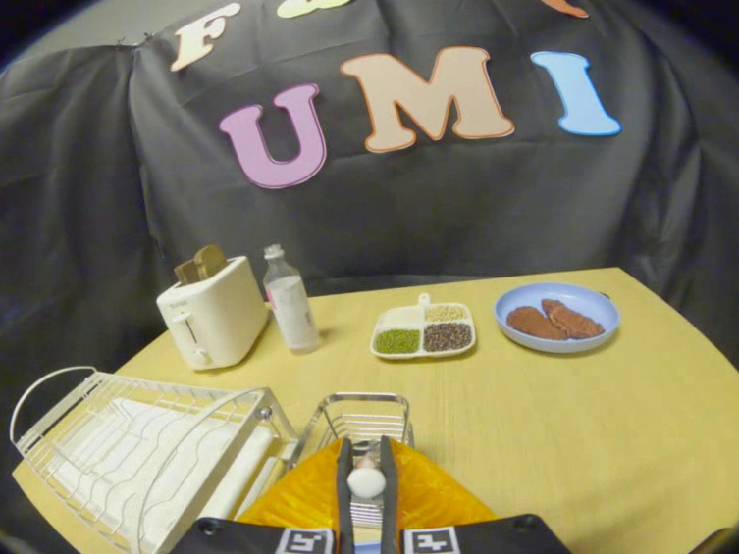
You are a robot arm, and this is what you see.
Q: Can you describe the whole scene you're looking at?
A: A white toaster with brown slices sticking out, a clear bottle with a white label, a divided white dish of grains or beans, and a light-blue plate with brown, meat-like pieces are set out on a table. Nearer to me are a white wire rack on the left and a small metal wire basket by my gripper. Behind it all hangs a black cloth with big colourful letters, including U, M and I.
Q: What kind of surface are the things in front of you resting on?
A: They are on a light yellowish, wood-look tabletop.
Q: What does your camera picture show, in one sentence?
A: It shows a tabletop with kitchen items and food in front of a black cloth decorated with colourful letters, with my gripper at the bottom edge.
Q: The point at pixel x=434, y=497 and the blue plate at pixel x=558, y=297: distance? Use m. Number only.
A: 0.497
